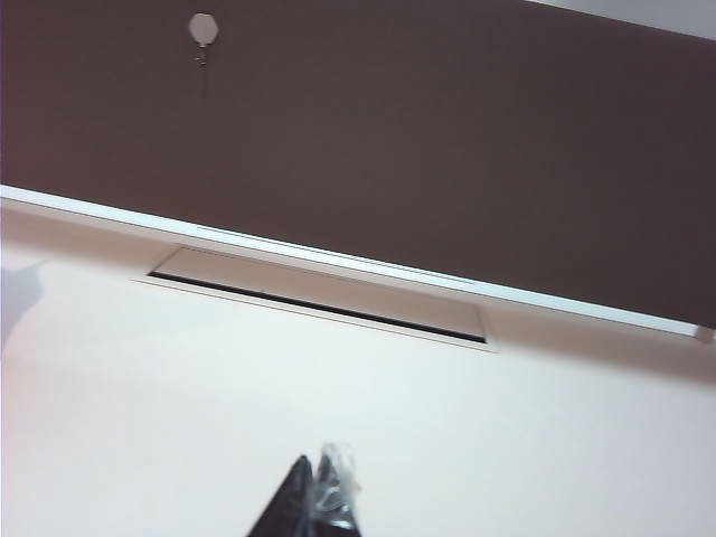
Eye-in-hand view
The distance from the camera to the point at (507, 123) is 58 centimetres.
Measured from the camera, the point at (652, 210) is 61 centimetres away.
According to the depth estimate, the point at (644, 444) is 44 centimetres from the camera.
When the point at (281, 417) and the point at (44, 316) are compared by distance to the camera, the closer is the point at (281, 417).
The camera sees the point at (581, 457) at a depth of 40 centimetres.
